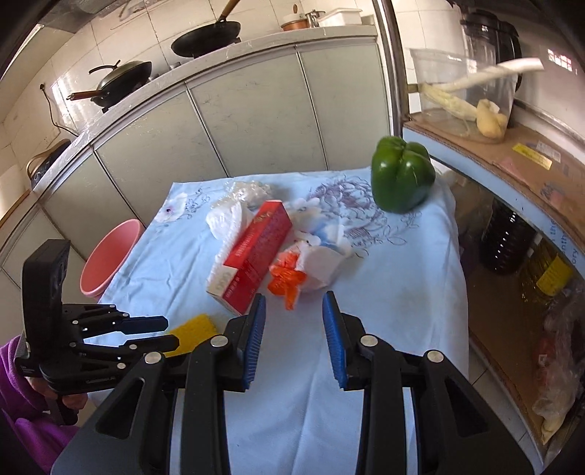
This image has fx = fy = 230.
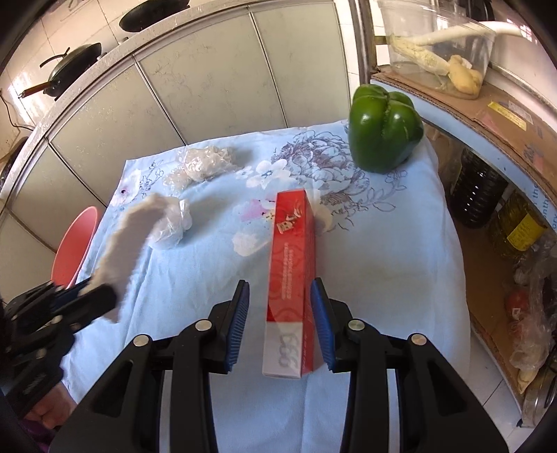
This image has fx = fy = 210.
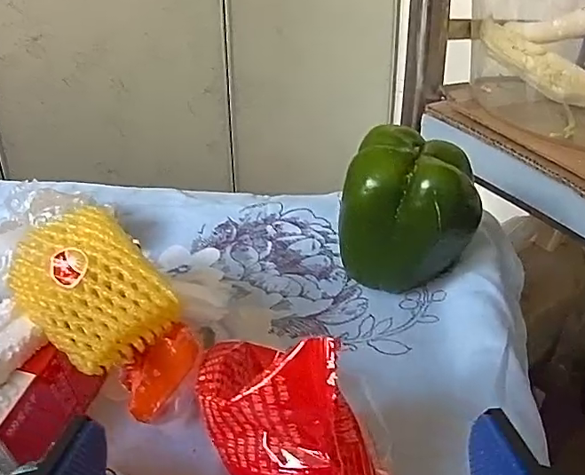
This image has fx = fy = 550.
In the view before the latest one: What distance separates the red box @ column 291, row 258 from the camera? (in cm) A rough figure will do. 14 cm.
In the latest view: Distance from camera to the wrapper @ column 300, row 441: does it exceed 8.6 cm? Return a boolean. True
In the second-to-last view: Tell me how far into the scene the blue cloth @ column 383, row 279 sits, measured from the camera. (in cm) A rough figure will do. 15 cm.
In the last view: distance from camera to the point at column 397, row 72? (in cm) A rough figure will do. 110 cm.
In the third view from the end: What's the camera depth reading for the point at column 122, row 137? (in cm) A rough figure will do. 53 cm.
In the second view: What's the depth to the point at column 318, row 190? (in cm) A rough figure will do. 21 cm.
